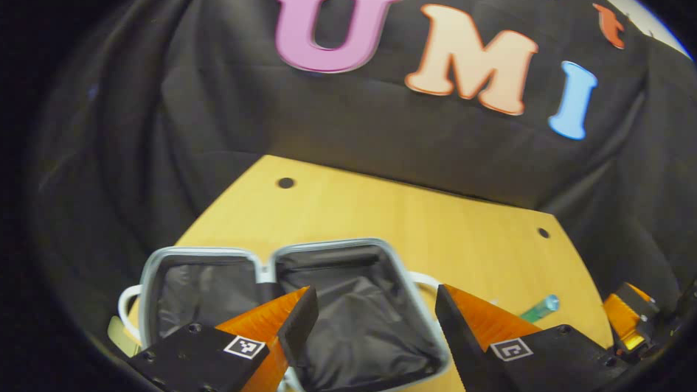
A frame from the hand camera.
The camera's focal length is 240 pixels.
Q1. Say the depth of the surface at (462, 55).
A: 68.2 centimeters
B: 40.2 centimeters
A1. B: 40.2 centimeters

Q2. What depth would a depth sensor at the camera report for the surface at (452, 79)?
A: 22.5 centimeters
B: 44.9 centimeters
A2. B: 44.9 centimeters

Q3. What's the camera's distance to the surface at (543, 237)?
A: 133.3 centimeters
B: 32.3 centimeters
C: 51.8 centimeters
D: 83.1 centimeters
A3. C: 51.8 centimeters

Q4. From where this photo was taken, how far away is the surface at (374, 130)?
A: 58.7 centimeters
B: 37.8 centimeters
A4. A: 58.7 centimeters

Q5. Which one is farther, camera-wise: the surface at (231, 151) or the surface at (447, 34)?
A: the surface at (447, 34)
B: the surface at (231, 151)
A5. B: the surface at (231, 151)

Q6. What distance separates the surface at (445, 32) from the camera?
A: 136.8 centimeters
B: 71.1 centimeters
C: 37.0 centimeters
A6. C: 37.0 centimeters

